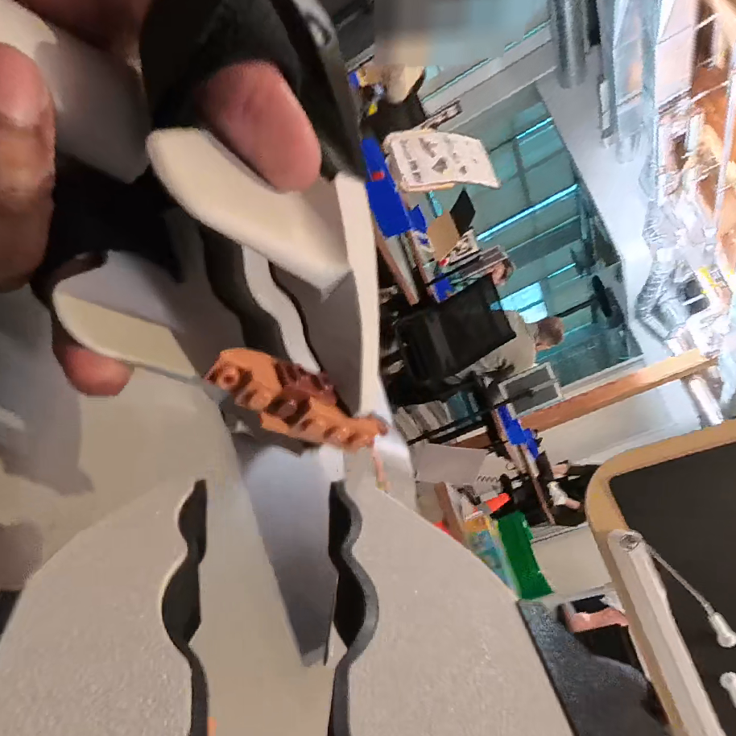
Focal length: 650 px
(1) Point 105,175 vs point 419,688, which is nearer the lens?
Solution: Point 419,688.
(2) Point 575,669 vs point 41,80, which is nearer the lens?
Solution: Point 575,669.
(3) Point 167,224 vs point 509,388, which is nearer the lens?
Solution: Point 167,224.
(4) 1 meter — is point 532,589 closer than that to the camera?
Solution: No.
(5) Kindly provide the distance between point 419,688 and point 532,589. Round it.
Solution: 2.13 meters.
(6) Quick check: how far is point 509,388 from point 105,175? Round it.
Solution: 4.12 meters.
